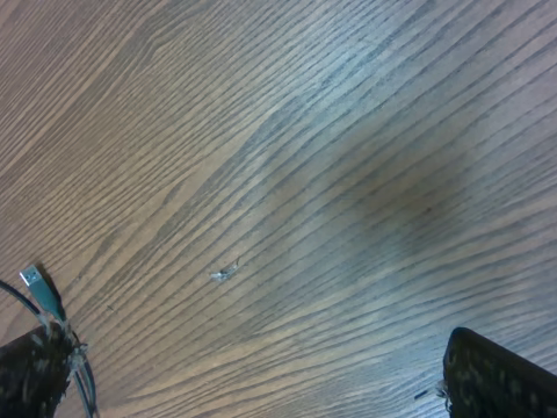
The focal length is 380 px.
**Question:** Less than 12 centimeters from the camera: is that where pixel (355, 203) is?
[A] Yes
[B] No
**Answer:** B

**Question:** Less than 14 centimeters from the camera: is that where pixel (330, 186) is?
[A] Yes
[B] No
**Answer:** B

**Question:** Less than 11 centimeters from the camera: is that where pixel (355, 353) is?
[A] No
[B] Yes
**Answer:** A

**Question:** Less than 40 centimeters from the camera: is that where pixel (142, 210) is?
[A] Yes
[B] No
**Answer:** A

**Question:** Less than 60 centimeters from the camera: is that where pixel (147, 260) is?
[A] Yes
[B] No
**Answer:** A

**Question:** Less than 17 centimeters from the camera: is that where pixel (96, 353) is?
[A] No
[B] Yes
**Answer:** A

